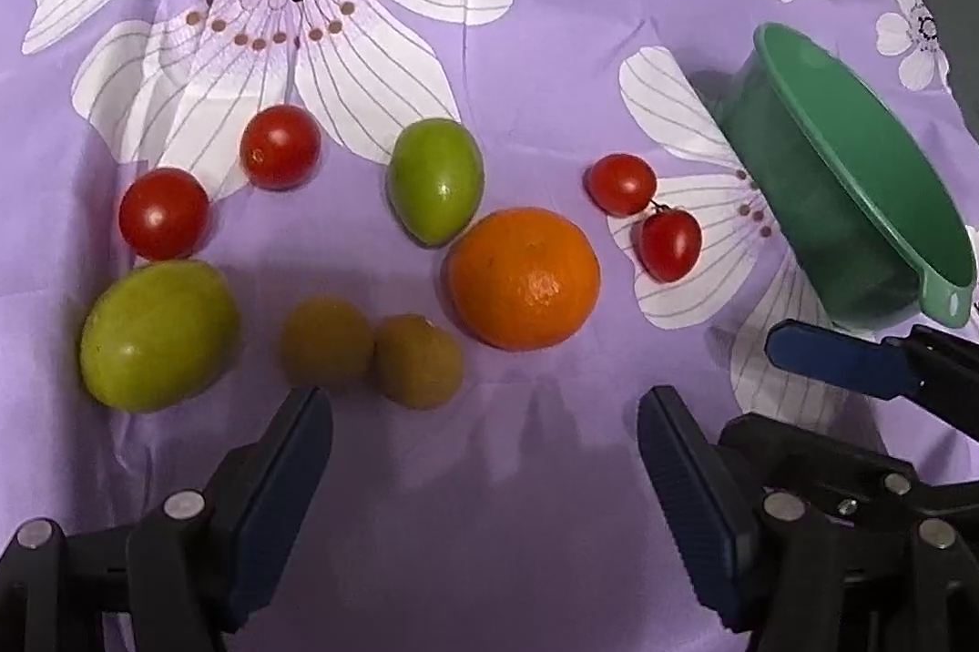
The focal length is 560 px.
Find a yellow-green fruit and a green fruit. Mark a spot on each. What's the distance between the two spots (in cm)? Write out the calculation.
Yellow-green fruit: at (325, 341), depth ≈ 14.0 cm
Green fruit: at (158, 337), depth ≈ 11.0 cm
Offset across the image ≈ 3.2 cm
Depth offset = 14.0 − 11.0 = 3.0 cm
Straight-line distance = √(offset across the image² + depth offset²) = √(3.2² + 3.0²) = 4.4 cm
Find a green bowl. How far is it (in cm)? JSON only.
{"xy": [861, 205], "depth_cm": 20.6}
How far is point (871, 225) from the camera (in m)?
0.208
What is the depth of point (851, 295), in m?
0.236
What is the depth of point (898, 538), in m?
0.064
